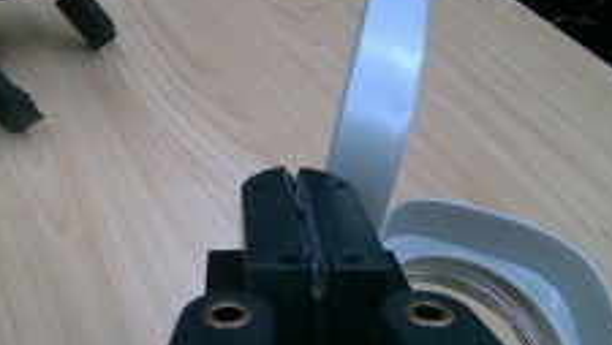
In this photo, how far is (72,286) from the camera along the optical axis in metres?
0.258

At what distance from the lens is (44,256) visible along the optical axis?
265 millimetres

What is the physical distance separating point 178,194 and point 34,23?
0.182 metres

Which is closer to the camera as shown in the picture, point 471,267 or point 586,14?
point 471,267

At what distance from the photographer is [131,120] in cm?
34.6

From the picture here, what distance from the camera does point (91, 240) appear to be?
27.8 cm

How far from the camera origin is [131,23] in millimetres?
417

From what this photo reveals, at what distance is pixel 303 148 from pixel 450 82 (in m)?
0.155

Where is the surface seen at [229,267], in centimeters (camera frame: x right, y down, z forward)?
(-1.2, 1.5, 9.2)

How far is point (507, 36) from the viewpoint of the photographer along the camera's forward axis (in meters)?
0.538

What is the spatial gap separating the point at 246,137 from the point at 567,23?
5.659ft

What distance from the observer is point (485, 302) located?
216mm

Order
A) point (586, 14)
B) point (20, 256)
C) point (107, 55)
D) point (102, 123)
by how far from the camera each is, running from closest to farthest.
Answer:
1. point (20, 256)
2. point (102, 123)
3. point (107, 55)
4. point (586, 14)

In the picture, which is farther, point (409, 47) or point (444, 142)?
point (444, 142)

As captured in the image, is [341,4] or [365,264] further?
[341,4]

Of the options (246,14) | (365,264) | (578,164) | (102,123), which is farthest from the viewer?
(246,14)

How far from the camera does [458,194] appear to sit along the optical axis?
372mm

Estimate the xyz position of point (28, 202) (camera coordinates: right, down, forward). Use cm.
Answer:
(-14.0, 1.5, 28.5)

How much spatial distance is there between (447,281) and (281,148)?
0.167 metres

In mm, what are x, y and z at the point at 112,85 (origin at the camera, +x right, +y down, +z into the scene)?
(-122, -55, 364)

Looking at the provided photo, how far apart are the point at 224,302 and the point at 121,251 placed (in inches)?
8.71

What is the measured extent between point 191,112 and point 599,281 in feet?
0.808

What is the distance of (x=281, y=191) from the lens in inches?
4.28
